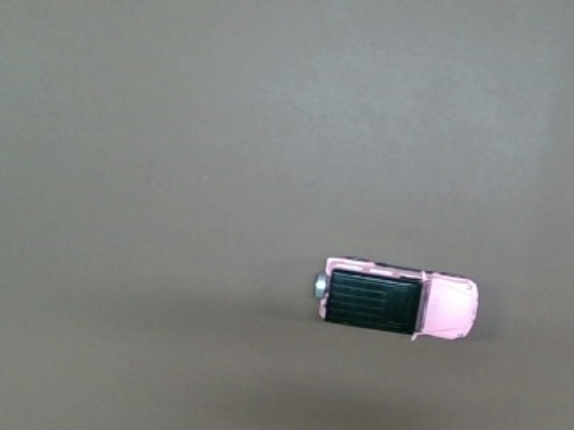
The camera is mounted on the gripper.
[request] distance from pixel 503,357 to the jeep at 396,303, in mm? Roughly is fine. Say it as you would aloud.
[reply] One hundred sixteen millimetres.
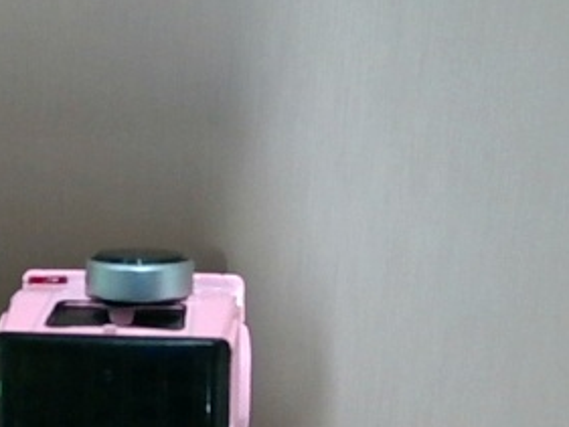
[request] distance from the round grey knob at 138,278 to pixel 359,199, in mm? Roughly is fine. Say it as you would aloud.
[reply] Fifty-six millimetres.
